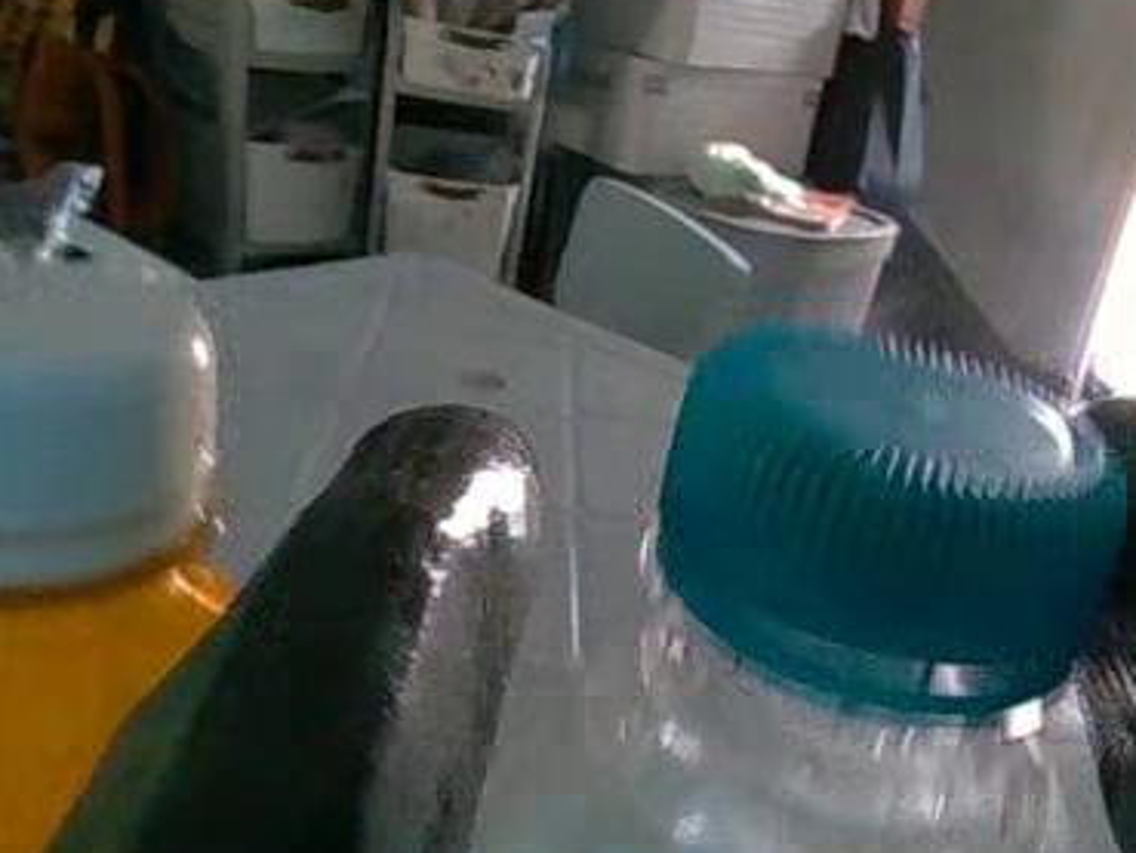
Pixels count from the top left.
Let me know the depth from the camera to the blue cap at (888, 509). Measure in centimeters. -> 7.7
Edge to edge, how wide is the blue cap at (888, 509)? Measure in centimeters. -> 3.0
